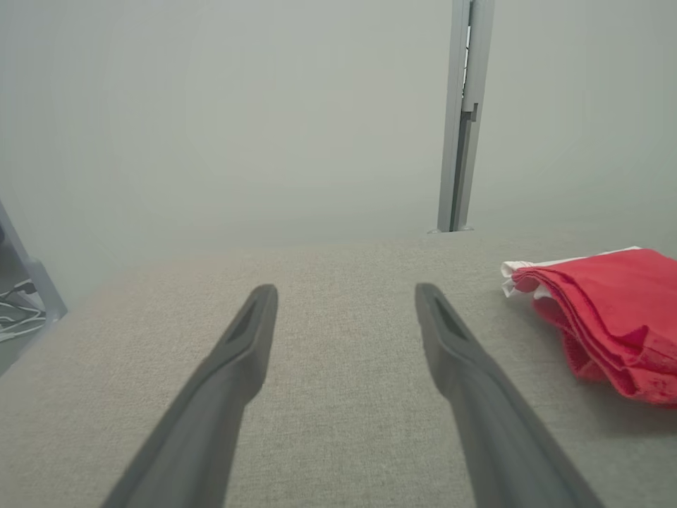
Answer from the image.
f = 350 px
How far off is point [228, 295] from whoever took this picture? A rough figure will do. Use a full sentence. The camera is separated from point [228, 295] by 367 millimeters.
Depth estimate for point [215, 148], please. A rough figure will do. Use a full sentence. The distance from the camera to point [215, 148] is 728 millimeters.
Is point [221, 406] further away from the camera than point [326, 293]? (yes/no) no
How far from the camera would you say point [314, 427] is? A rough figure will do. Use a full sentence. In this image, the depth of point [314, 427] is roughly 215 millimeters.
